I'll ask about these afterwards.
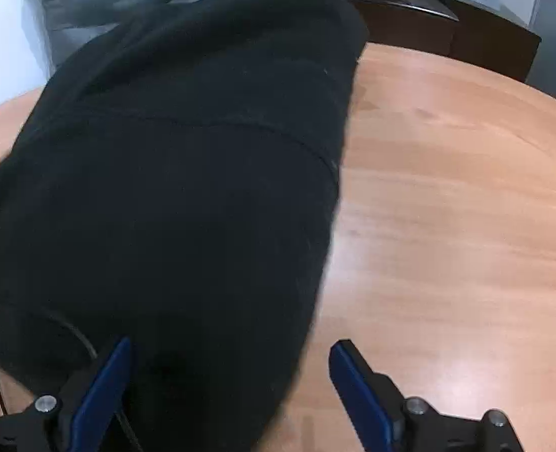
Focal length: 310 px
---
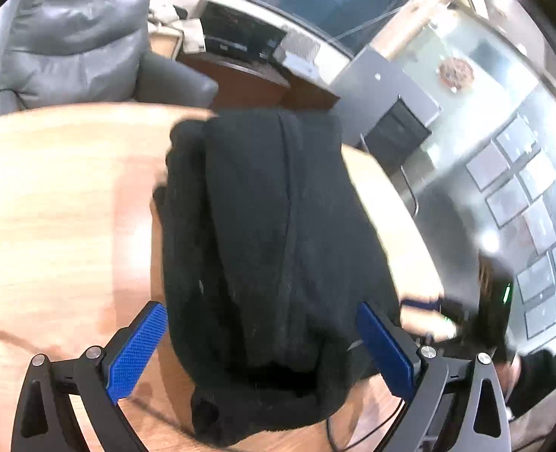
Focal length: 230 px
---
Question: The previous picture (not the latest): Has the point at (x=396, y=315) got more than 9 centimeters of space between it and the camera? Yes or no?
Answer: Yes

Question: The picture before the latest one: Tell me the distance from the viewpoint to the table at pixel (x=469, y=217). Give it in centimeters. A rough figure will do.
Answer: 24 centimeters

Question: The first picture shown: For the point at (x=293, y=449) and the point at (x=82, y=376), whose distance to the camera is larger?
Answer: The point at (x=293, y=449)

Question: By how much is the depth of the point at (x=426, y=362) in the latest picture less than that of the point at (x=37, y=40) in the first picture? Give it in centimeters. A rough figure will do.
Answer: 59 centimeters

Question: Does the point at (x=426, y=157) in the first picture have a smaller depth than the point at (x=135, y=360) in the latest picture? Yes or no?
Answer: No

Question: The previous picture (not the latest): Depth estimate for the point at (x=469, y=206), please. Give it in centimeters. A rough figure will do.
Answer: 25 centimeters

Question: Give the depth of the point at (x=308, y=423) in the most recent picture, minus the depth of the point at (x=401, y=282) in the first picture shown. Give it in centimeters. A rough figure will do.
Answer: -7 centimeters

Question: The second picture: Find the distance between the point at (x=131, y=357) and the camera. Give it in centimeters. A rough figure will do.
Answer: 6 centimeters

